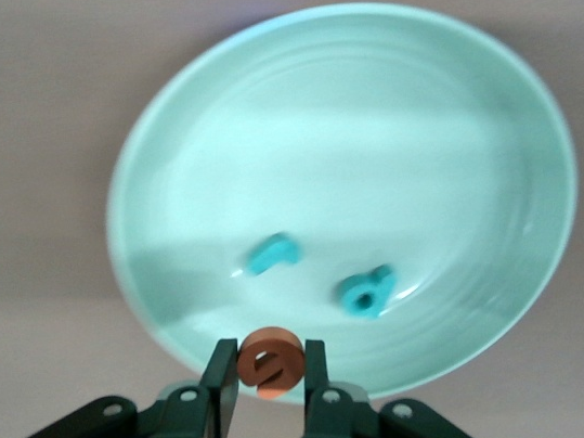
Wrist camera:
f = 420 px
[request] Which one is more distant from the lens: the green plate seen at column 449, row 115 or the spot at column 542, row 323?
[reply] The more distant is the spot at column 542, row 323.
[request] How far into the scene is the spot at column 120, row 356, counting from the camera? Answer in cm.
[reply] It's about 25.2 centimeters away.
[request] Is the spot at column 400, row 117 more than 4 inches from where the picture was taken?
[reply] yes
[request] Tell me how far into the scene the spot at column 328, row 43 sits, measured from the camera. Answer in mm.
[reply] The depth is 157 millimeters.
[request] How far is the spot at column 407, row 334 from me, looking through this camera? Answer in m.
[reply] Estimated at 0.238 meters.
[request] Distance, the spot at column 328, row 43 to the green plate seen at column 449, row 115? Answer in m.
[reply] Close to 0.061 meters.
